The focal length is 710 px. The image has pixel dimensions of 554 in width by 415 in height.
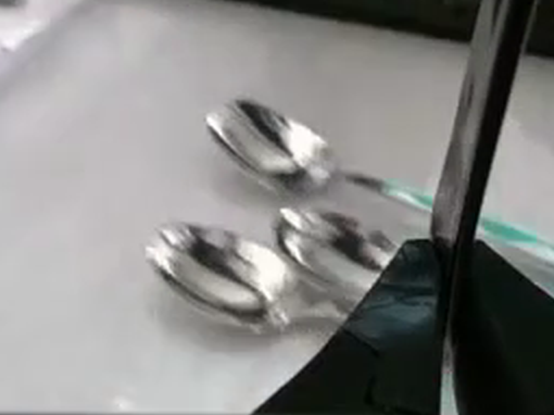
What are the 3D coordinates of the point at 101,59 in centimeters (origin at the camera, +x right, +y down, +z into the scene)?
(-9.2, -7.9, 38.3)

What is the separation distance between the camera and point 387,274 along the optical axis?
0.301 feet

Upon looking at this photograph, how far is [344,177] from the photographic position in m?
0.303

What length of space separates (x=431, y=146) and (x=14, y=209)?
7.13 inches

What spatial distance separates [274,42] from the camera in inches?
15.52

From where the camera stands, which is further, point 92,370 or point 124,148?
point 124,148

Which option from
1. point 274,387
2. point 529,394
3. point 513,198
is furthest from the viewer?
point 513,198

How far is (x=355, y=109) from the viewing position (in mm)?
345

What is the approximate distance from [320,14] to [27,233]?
0.699 ft

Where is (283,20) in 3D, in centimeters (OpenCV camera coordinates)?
(0.5, -11.1, 41.3)

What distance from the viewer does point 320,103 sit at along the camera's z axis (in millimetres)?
350

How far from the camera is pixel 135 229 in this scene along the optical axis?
0.290 m

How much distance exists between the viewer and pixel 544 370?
64 millimetres

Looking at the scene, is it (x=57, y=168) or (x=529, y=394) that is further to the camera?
(x=57, y=168)

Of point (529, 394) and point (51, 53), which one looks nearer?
point (529, 394)

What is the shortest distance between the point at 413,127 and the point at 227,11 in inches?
5.94

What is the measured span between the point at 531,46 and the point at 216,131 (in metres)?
0.191

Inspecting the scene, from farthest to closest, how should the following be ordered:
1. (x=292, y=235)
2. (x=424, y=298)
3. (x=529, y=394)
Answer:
1. (x=292, y=235)
2. (x=424, y=298)
3. (x=529, y=394)

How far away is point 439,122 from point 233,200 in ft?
0.362

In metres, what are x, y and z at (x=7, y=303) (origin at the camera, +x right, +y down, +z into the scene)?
(-0.094, 0.033, 0.266)

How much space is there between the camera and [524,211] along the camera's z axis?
0.289 metres

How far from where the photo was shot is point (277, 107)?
0.348 meters

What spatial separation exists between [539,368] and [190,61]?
1.103 ft
